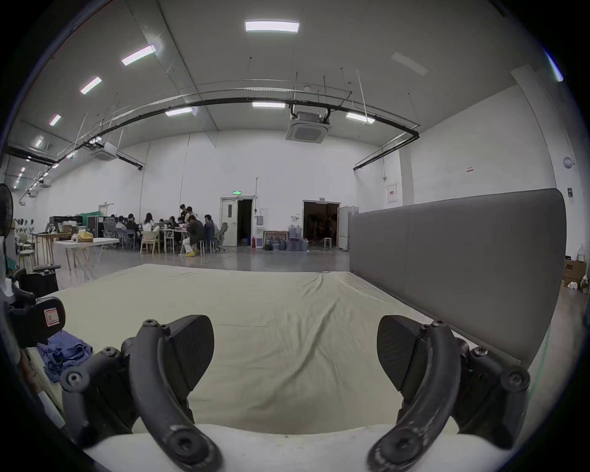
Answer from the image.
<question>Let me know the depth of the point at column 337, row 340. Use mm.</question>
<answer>521</answer>
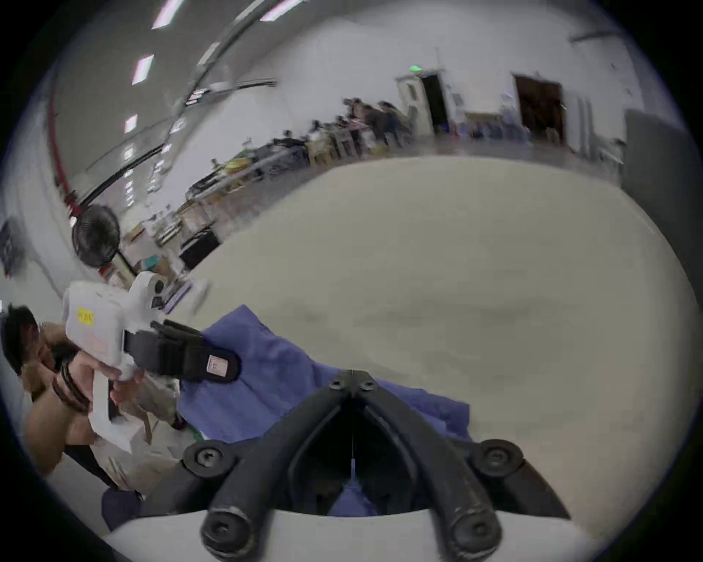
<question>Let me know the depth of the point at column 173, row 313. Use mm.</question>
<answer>538</answer>
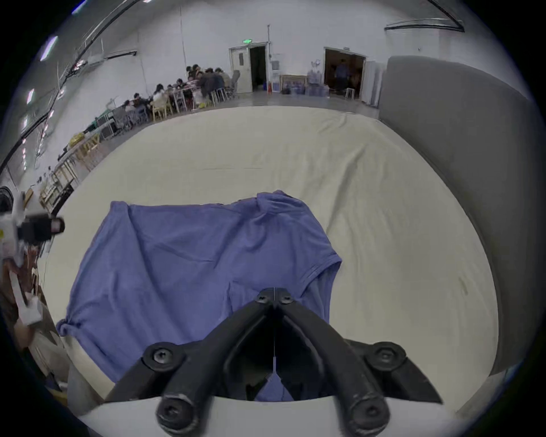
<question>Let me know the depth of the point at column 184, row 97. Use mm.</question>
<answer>3505</answer>
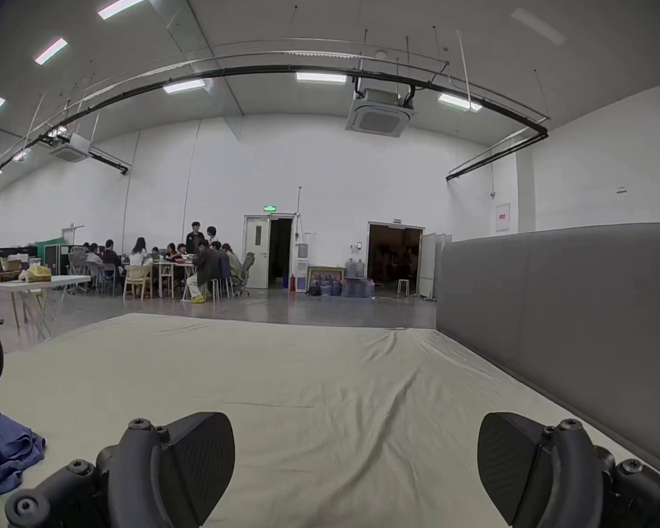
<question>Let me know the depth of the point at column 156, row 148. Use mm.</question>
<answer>6916</answer>
